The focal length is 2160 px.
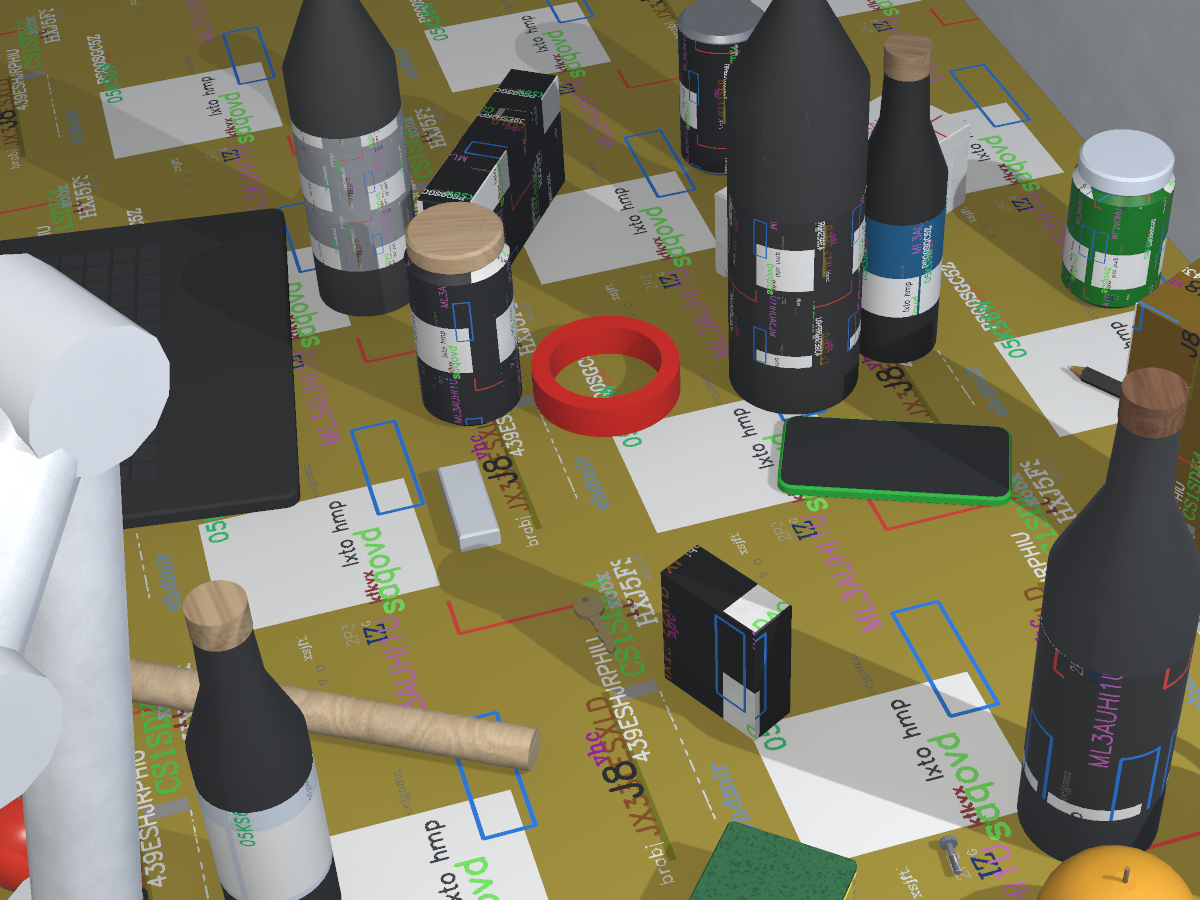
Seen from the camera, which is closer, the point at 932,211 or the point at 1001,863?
the point at 1001,863

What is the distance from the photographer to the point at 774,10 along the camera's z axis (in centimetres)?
128.3

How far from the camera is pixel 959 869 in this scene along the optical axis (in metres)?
1.148

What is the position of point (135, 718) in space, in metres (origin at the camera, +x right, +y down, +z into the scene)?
(-0.272, 0.157, 1.265)

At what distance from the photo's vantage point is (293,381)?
148.3cm

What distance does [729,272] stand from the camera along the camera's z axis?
1408 millimetres

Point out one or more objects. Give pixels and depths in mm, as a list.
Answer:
- bottle (903,211): 1394 mm
- block (469,506): 1368 mm

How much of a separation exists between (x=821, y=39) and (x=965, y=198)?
1.219ft

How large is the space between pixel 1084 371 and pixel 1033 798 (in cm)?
39.2

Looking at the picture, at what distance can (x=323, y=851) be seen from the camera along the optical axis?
3.651 ft

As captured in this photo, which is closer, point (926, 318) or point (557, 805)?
point (557, 805)

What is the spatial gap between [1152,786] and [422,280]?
21.58 inches

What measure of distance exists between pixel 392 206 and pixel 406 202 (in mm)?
16

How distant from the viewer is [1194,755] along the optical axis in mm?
1207

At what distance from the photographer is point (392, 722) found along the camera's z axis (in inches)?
48.10

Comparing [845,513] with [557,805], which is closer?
[557,805]

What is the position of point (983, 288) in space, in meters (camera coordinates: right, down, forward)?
(0.272, -0.115, 1.536)

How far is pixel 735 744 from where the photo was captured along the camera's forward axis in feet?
4.032
